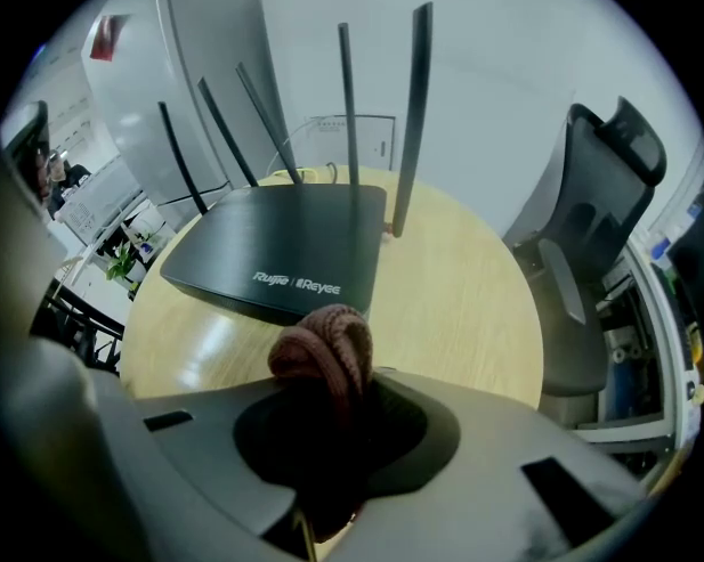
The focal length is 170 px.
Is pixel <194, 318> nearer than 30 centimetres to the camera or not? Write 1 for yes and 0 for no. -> 1
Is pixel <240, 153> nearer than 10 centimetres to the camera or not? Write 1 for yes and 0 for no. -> 0
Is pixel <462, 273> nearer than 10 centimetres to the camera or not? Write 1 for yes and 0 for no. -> 0
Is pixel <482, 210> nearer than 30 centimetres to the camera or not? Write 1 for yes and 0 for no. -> 0
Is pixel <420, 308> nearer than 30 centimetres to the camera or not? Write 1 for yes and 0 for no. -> 1
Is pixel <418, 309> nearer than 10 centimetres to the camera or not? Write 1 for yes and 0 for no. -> 0
